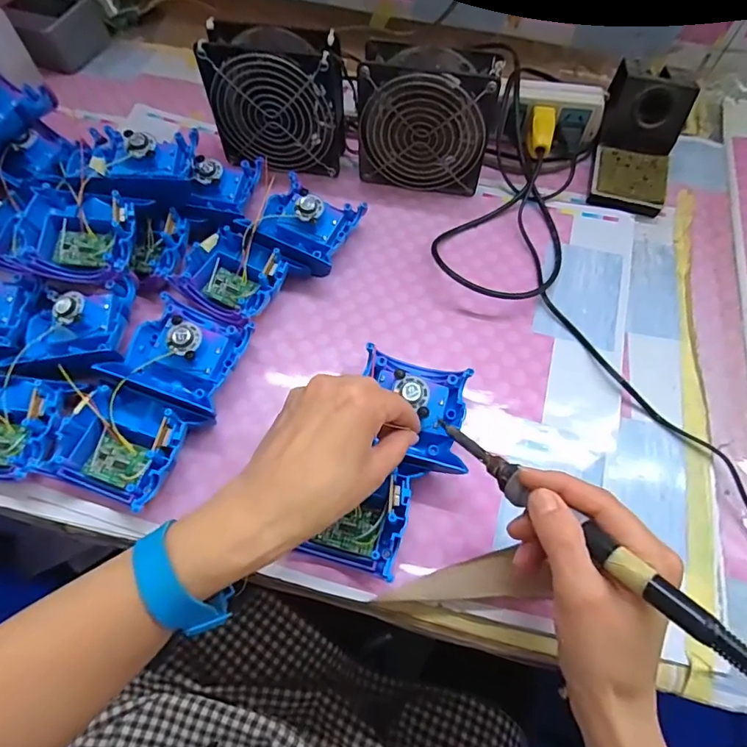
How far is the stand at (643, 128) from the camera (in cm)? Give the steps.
Edges: (663, 67), (629, 212)
Real span ≈ 14.5 cm
Apparent span = sqrt((663 - 629)^2 + (212 - 67)^2) = 149 px
Focal length ≈ 480 px
Depth = focal length * real span / apparent span = 480 * 14.5 / 149 = 46.7 cm
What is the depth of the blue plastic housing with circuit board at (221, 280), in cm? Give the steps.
Edges: (190, 247), (270, 301)
Real span ≈ 8.4 cm
Apparent span = sqrt((270 - 190)^2 + (301 - 247)^2) = 97 px
Depth = focal length * real span / apparent span = 480 * 8.4 / 97 = 41.6 cm
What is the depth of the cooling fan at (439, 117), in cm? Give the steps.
Edges: (428, 46), (428, 191)
Real span ≈ 13.6 cm
Apparent span = 191 - 46 = 145 px
Depth = focal length * real span / apparent span = 480 * 13.6 / 145 = 45.0 cm
